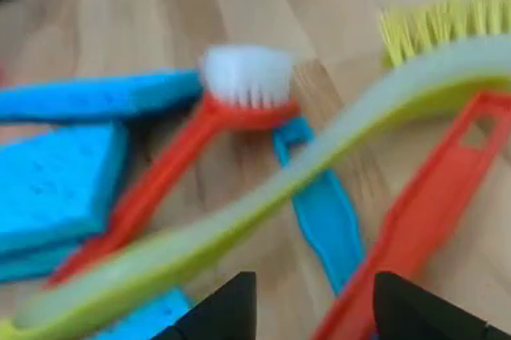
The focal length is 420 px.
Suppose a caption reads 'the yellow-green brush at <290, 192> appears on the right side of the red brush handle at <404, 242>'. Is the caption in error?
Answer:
Yes
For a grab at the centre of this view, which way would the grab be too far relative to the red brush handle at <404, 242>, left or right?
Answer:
Left
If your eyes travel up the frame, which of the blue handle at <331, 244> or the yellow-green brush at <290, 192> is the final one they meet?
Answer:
The yellow-green brush
